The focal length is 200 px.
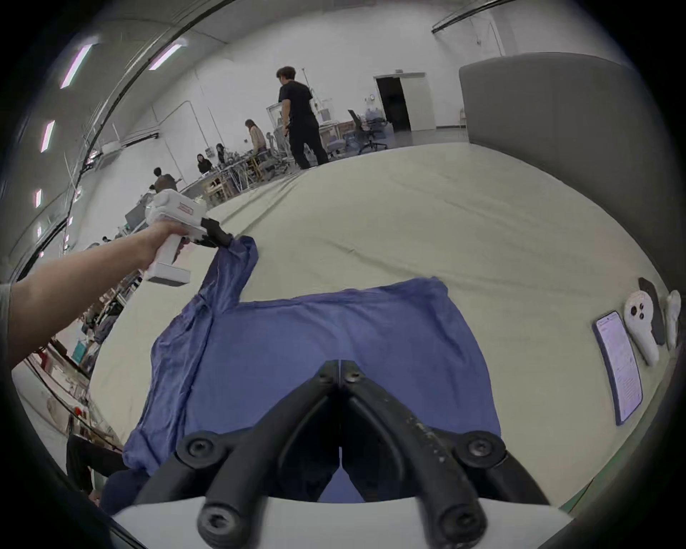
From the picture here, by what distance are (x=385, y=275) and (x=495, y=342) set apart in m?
0.18

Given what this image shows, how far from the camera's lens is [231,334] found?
0.972 feet

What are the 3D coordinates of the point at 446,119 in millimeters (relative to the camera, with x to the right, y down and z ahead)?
(3357, -5079, 4762)

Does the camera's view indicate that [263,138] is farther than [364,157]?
Yes

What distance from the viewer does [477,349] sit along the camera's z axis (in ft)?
0.60

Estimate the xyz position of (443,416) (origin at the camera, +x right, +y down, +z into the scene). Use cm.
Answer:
(9.6, 13.5, 14.8)

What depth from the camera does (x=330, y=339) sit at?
247 mm

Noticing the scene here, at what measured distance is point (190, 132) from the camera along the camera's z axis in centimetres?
479.9

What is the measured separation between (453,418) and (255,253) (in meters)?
0.48

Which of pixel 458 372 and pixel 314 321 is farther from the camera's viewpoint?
pixel 314 321

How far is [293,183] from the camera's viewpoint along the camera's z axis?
93.7 cm

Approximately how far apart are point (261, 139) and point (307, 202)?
203.81 inches

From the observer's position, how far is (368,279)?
30.9 cm

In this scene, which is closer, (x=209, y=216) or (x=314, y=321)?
(x=314, y=321)

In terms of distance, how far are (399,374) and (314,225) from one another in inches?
15.75

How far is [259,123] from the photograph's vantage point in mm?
5037

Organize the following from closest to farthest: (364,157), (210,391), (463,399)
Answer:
(463,399), (210,391), (364,157)

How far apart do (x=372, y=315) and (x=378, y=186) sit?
475mm

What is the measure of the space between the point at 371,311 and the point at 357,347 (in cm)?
5.3

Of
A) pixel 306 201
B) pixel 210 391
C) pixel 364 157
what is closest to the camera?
pixel 210 391

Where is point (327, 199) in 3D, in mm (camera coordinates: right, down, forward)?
(-48, -239, 611)

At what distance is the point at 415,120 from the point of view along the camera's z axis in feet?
16.38

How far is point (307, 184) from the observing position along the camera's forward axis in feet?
2.73
